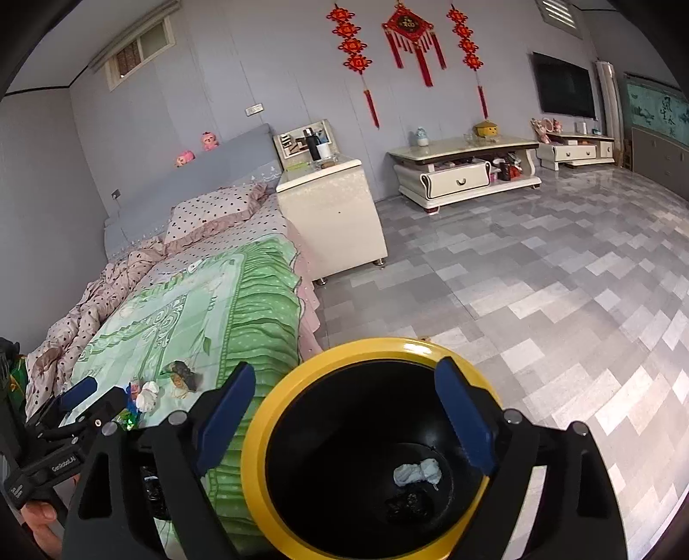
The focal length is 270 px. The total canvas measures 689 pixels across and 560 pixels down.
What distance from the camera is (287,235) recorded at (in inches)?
44.61

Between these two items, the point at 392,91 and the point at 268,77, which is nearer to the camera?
the point at 268,77

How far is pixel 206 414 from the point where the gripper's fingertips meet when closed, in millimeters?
73

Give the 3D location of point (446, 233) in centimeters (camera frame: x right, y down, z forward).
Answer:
(66.0, -38.7, 158.7)

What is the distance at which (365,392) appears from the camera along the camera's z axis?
1.092 feet

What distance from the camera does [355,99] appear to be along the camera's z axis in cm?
188.1

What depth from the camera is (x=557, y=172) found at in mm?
2089

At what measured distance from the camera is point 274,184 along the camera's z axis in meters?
1.829

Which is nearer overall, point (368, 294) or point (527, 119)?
point (368, 294)

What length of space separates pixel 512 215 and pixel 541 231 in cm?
30.1

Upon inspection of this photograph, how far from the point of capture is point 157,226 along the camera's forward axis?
1810 millimetres

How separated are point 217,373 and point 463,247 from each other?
1.421 meters

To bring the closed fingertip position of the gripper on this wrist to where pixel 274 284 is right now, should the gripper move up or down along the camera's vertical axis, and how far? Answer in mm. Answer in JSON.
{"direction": "up", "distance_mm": 57}

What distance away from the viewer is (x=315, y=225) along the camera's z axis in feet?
4.266

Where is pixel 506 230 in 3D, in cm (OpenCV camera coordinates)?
(102.8, -40.3, 142.1)

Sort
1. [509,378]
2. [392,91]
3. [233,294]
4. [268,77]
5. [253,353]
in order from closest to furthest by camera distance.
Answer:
[253,353] < [233,294] < [509,378] < [268,77] < [392,91]

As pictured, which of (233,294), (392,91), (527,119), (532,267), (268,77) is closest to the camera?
(233,294)

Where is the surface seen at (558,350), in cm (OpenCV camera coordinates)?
(77.0, 20.2, 70.6)

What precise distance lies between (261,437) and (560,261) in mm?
1496

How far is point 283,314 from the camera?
54.1cm

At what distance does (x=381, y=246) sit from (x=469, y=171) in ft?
3.462

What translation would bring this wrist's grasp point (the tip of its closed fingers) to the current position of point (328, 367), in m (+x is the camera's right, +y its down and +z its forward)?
(-0.020, 0.054, 0.188)

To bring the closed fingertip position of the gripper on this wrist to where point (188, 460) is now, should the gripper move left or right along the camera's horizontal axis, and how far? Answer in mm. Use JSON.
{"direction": "left", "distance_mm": 45}

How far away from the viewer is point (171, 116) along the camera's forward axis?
163.3 centimetres

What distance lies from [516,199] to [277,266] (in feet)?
6.666

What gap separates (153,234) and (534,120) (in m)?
4.237

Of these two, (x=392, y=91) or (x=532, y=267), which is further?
(x=392, y=91)
